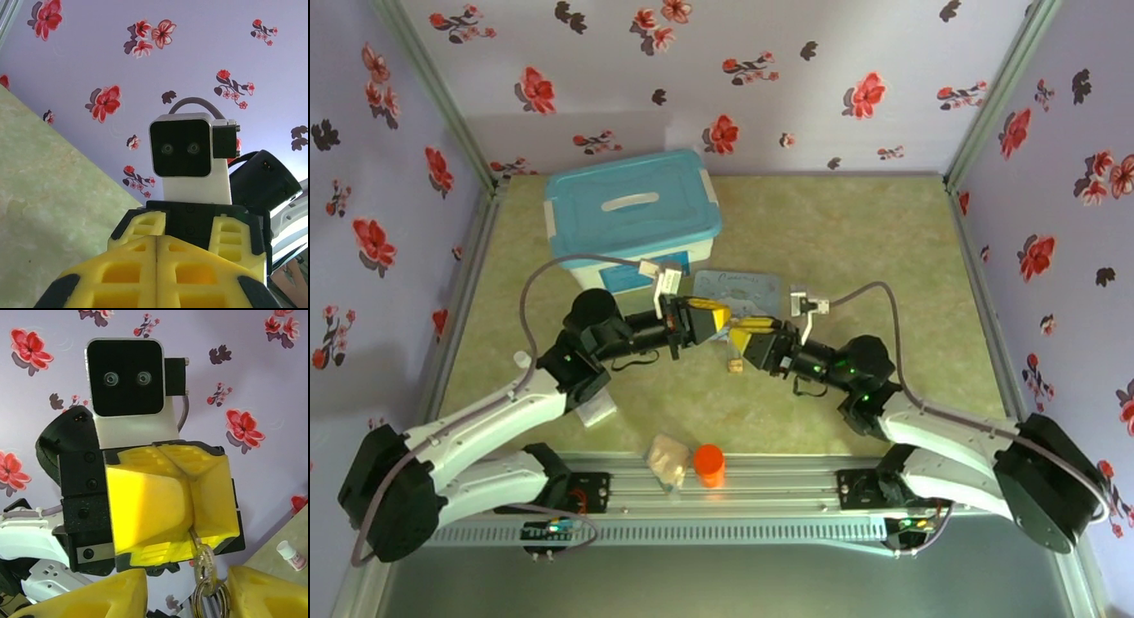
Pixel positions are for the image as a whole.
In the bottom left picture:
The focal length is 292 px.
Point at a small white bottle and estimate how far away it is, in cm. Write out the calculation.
Location: (291, 554)
Edges: (279, 543), (304, 568)
Span in pixels = sqrt((304 - 279)**2 + (568 - 543)**2) = 35 px
True span ~ 5.9 cm
Depth = focal length * true span / span in pixels = 292 * 5.9 / 35 = 49.2 cm
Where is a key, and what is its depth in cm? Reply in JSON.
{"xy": [202, 557], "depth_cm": 8.7}
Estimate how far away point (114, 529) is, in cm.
10.5
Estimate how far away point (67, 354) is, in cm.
70.8
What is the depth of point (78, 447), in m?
0.226
